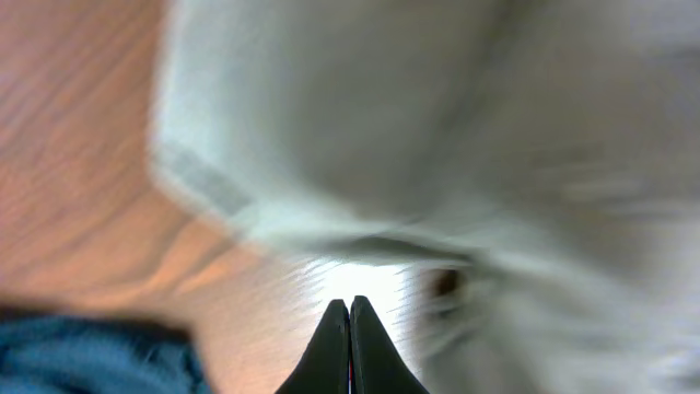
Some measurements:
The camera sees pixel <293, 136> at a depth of 0.156 m.
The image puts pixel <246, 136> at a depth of 0.160 m.
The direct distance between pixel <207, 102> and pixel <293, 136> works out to 0.042 m.
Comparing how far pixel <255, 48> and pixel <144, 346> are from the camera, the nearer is pixel <255, 48>.
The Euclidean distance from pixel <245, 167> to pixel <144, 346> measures 0.151 m.
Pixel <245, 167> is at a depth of 0.166 m.
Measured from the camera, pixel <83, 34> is 0.155 m away.
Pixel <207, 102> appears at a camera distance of 0.157 m.
